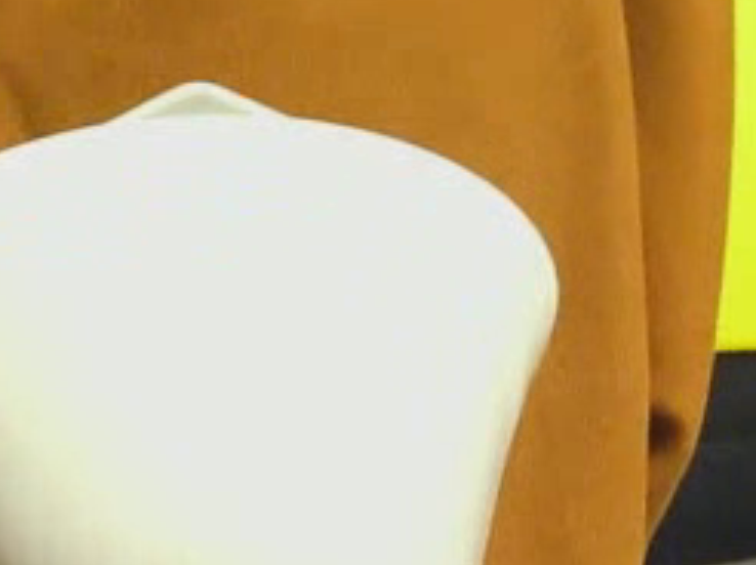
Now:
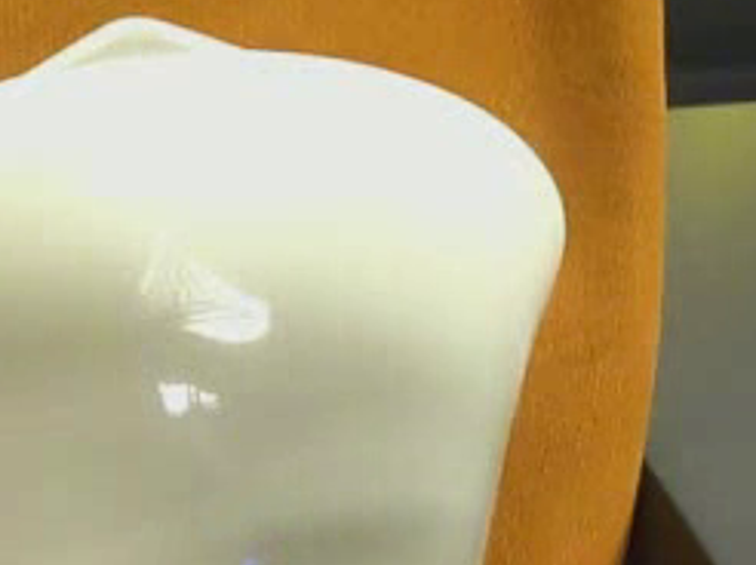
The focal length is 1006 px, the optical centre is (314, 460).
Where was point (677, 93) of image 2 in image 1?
[692, 450]
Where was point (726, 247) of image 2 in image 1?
out of view
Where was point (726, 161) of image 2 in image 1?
out of view
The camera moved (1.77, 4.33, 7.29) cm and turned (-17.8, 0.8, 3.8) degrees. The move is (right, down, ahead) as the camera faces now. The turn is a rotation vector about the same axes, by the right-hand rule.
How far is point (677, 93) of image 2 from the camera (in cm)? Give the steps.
In image 1: (692, 450)
Lens distortion: too large to triangulate
Estimated depth ≈ 64.9 cm
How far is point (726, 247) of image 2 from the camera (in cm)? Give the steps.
In image 1: out of view, so can't triangulate
Estimated depth ≈ 22.7 cm
